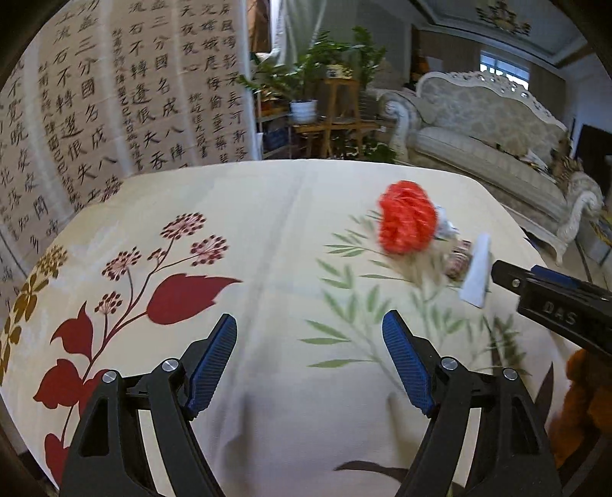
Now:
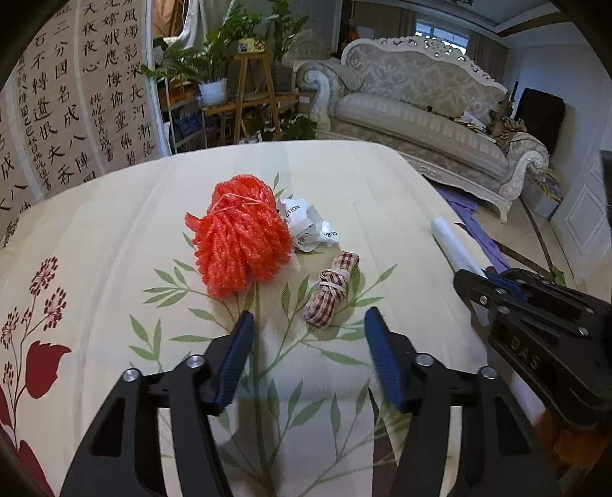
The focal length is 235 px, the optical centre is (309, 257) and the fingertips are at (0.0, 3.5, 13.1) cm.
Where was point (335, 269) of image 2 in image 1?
[461, 247]
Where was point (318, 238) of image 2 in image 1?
[447, 230]
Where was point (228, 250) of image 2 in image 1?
[411, 222]
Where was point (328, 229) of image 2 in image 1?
[453, 226]
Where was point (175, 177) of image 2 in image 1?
[319, 175]
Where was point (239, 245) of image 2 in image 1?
[417, 220]
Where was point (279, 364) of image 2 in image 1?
[435, 297]
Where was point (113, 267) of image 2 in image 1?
[284, 227]
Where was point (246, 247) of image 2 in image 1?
[423, 222]
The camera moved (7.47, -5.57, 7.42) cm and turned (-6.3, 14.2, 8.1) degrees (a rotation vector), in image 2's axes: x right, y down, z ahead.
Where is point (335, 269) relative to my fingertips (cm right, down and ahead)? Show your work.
Same point in image 1: (461, 247)
Lens distortion: too large to triangulate
Depth by eye ≈ 14.1 cm
Right of the camera = (x - centre x) × depth / focal length = (335 - 309) × 14.1 / 235 = 1.6 cm
Down from the camera = (y - centre y) × depth / focal length = (269 - 257) × 14.1 / 235 = 0.7 cm
From the fingertips = (right, down, depth) - fingertips = (1.6, 0.7, 14.1) - (0.0, 3.5, 13.1) = (1.6, -2.8, 1.0) cm
If I closed now, would that point be between the fingertips? no
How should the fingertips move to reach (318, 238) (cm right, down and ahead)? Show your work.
Same point in image 1: (447, 230)
Lens distortion: too large to triangulate
Depth by eye ≈ 15.9 cm
Right of the camera = (x - centre x) × depth / focal length = (318 - 309) × 15.9 / 235 = 0.6 cm
Down from the camera = (y - centre y) × depth / focal length = (238 - 257) × 15.9 / 235 = -1.3 cm
From the fingertips = (right, down, depth) - fingertips = (0.6, -1.3, 15.9) - (0.0, 3.5, 13.1) = (0.6, -4.8, 2.8) cm
If I closed now, would that point be between the fingertips? no
